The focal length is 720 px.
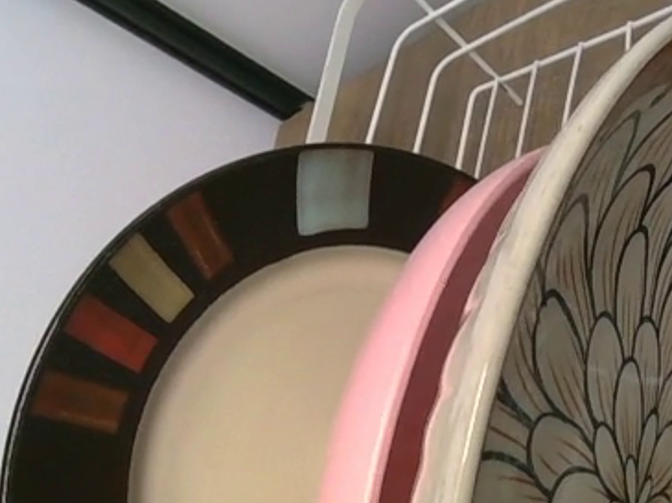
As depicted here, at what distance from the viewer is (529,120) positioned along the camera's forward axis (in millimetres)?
433

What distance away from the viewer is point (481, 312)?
0.09 m

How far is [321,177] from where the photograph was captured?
0.25m

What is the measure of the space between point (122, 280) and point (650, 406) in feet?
0.49

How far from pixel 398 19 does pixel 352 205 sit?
0.45 m

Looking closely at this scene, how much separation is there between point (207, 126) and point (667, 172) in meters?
0.64

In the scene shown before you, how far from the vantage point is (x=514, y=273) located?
0.283 ft

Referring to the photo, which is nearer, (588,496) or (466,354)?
(466,354)

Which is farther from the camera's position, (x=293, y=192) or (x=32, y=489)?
(x=293, y=192)

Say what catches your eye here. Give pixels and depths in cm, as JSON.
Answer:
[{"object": "pink plate", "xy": [372, 435], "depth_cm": 11.8}, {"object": "brown-rimmed petal-patterned plate", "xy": [658, 435], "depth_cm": 17.1}]

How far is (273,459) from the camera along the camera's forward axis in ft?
0.76

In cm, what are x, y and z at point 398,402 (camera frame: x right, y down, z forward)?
(1.1, 2.5, 11.9)

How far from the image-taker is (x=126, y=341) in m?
0.21

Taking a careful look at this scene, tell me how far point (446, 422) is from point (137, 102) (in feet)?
2.25

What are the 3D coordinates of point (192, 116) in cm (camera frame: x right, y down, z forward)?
(-13.9, -13.1, 74.9)

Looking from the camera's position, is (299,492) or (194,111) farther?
(194,111)

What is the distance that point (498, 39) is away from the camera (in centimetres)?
49.3

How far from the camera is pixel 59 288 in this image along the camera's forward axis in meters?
0.64
